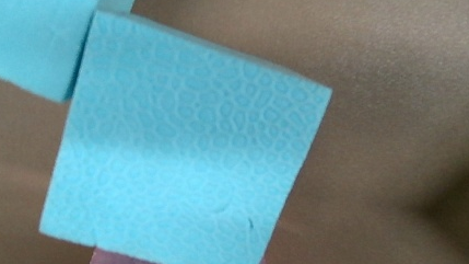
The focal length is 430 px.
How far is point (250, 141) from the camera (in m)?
0.105
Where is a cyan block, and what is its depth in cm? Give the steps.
Pixel: (188, 136)
Opposite edges: (67, 119), (295, 179)
Span in the image = √((295 − 67)² + (179 − 119)²) = 236 px
Physical span ≈ 5.8 cm
Distance from the camera = focal length × physical span / span in the image = 430 × 5.8 / 236 = 10.6 cm
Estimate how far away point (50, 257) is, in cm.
18.1
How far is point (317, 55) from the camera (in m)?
0.160
